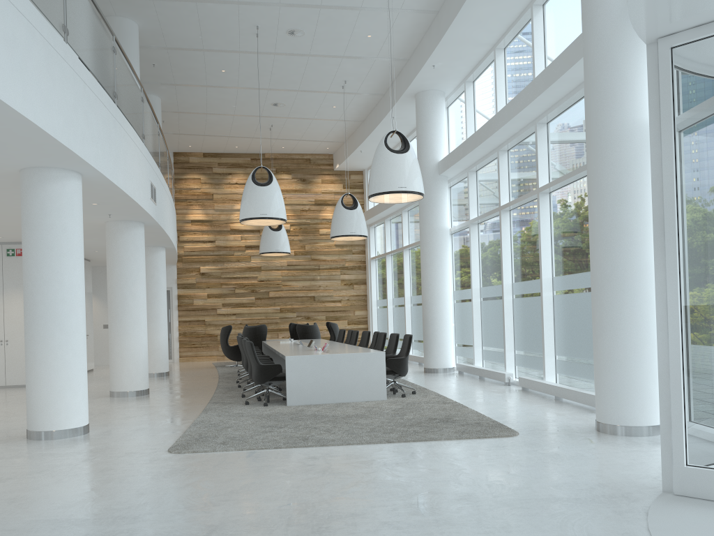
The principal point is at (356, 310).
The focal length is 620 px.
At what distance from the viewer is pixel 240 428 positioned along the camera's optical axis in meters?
7.31

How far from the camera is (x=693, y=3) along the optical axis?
377 centimetres

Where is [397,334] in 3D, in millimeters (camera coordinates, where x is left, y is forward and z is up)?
(-693, 10500, -403)

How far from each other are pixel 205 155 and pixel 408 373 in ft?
35.6

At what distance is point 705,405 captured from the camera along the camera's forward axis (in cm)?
410

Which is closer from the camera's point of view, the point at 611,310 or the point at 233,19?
the point at 611,310

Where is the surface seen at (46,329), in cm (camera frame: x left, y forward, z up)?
(352, 702, -21)

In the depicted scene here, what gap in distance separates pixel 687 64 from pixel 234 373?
12160mm

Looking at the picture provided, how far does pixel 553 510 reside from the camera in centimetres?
398

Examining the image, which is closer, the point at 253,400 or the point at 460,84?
the point at 253,400

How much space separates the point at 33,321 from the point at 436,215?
8.65m

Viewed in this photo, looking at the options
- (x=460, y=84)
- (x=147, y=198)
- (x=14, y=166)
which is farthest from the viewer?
(x=460, y=84)

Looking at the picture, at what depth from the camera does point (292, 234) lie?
20.3 m

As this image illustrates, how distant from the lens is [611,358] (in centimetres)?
629

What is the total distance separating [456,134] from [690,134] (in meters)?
10.1

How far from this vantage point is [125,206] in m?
9.61

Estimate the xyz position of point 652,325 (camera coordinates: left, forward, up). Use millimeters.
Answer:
(-2971, 6207, -147)

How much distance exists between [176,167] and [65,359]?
1384 cm

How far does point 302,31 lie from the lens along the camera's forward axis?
11.7 m

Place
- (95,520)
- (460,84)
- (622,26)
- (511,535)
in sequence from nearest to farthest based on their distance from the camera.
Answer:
(511,535) → (95,520) → (622,26) → (460,84)

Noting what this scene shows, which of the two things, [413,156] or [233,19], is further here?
[233,19]

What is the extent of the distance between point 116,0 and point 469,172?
7192mm

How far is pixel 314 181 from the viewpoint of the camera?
2048 cm
